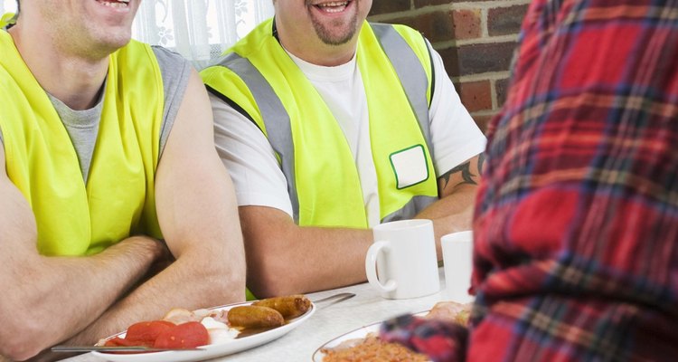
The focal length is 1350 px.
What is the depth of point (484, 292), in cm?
85.6
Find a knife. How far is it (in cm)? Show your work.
Position in the image: (113, 349)
Opposite edges: (51, 347), (203, 349)
Apparent size = √((203 - 51)² + (349 - 347)²) = 152 px
Real size ≈ 17.5 cm
Depth = focal length · real size / apparent size = 1350 · 17.5 / 152 = 155.4 cm
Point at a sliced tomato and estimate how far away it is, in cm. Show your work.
Position in the image: (183, 337)
Opposite edges: (155, 341), (207, 333)
Apparent size = √((207 - 155)² + (341 - 333)²) = 53 px
Real size ≈ 6.0 cm
Depth = focal length · real size / apparent size = 1350 · 6.0 / 53 = 152.8 cm
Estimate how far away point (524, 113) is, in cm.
85.9
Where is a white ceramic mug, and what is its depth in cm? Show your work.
Position in the image: (403, 259)
Opposite edges: (403, 220), (403, 298)
Apparent size = 298 - 220 = 78 px
Real size ≈ 10.1 cm
Depth = focal length · real size / apparent size = 1350 · 10.1 / 78 = 174.8 cm
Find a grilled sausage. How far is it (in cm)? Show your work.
Position in the image: (287, 305)
Opposite edges: (252, 303), (310, 306)
Apparent size = √((310 - 252)² + (306 - 303)²) = 58 px
Real size ≈ 7.1 cm
Depth = focal length · real size / apparent size = 1350 · 7.1 / 58 = 165.3 cm
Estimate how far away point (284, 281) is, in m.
2.008
